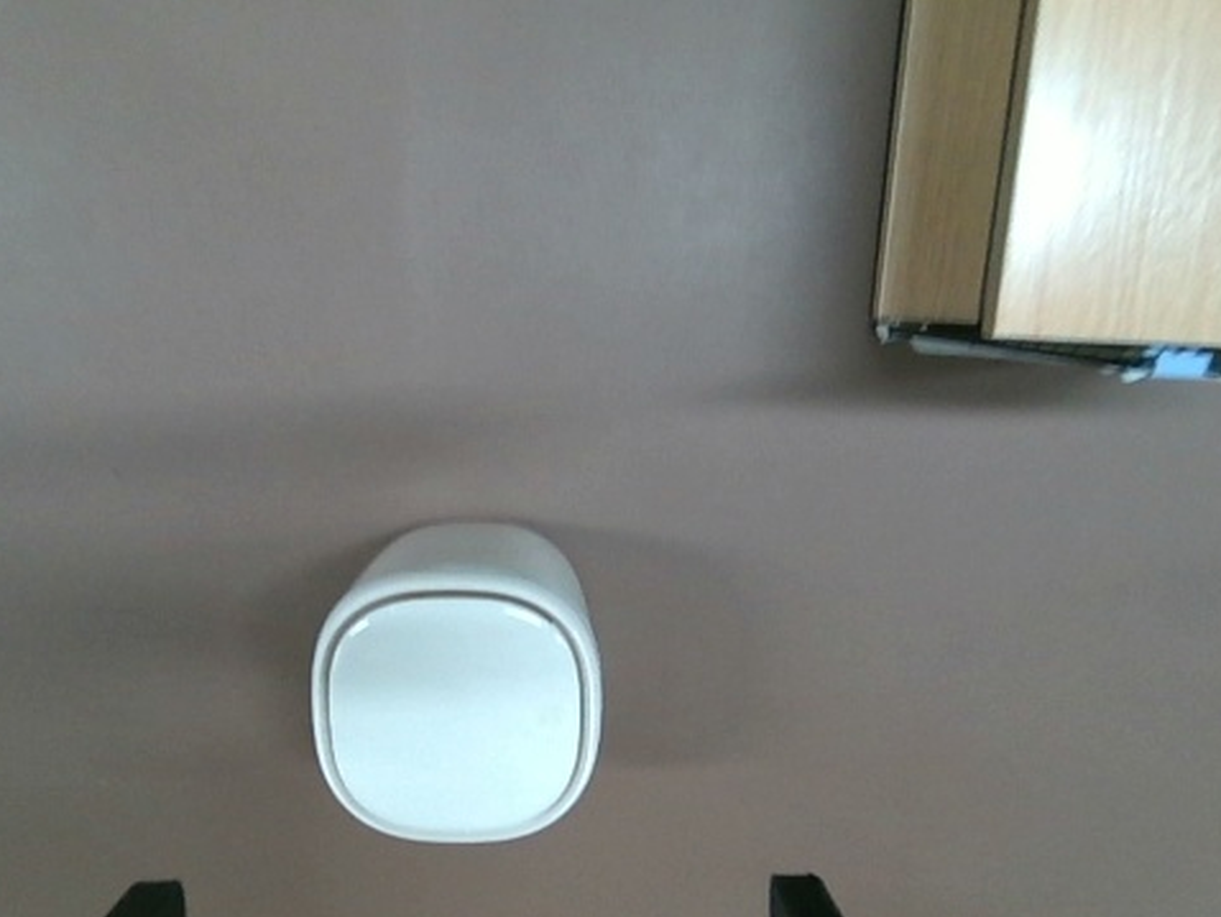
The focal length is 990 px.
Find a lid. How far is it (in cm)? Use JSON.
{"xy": [455, 693], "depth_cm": 45.1}
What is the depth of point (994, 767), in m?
0.61
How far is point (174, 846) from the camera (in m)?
0.62
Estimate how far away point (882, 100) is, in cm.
51.6
